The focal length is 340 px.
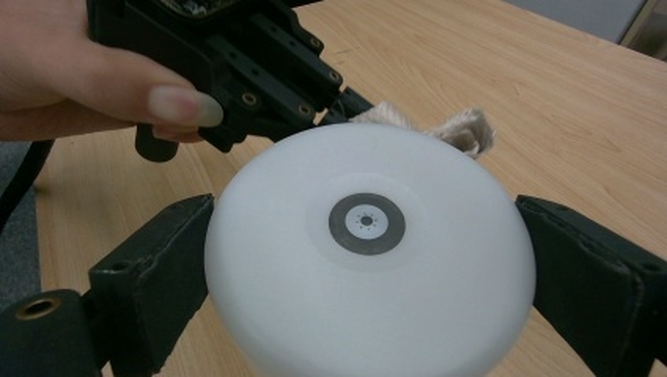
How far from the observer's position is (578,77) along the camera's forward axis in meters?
0.36

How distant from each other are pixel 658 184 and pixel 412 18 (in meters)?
0.33

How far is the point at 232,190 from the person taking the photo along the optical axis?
86 millimetres

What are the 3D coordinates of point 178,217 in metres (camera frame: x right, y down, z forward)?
(-0.035, 0.007, 0.077)

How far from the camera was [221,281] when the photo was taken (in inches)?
2.88

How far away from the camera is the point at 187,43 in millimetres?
114

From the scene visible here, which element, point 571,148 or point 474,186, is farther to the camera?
point 571,148

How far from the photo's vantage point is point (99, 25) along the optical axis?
0.394ft

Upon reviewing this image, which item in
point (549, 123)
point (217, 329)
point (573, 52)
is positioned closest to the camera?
point (217, 329)

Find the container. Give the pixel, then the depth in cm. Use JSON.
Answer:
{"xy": [370, 259], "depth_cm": 7.1}

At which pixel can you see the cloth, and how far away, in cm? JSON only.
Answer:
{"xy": [463, 131], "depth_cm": 12.8}

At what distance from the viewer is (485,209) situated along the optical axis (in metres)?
0.08

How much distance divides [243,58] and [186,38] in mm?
21

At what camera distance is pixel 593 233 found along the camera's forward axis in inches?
2.79

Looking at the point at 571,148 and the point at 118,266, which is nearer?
the point at 118,266

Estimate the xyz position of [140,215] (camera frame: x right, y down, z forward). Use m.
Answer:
(-0.136, 0.020, 0.240)

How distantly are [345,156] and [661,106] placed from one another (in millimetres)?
390

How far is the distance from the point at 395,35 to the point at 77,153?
1.186 ft

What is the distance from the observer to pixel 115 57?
115 mm
